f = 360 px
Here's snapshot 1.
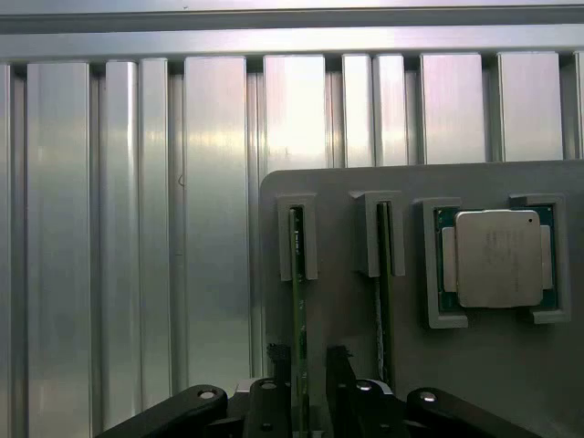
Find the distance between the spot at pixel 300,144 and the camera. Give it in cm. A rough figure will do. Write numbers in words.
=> Twenty-one centimetres.
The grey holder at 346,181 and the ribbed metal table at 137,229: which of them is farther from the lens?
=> The ribbed metal table.
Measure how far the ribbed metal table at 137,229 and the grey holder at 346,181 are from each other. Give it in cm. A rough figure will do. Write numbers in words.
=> Twelve centimetres.
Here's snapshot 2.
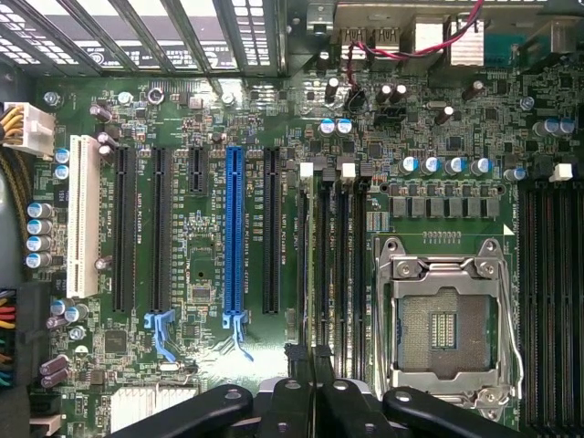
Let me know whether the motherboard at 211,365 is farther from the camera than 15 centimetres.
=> Yes.
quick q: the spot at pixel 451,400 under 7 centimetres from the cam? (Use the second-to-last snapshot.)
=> No.
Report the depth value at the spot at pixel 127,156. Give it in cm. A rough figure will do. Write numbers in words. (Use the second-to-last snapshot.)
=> Twenty-one centimetres.
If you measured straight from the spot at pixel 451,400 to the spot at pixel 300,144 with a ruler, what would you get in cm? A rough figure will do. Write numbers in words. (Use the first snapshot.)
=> Fifteen centimetres.
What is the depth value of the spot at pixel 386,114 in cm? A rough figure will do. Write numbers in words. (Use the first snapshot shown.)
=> Twenty-one centimetres.
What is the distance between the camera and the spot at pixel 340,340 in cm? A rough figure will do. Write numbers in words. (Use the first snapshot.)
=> Eighteen centimetres.
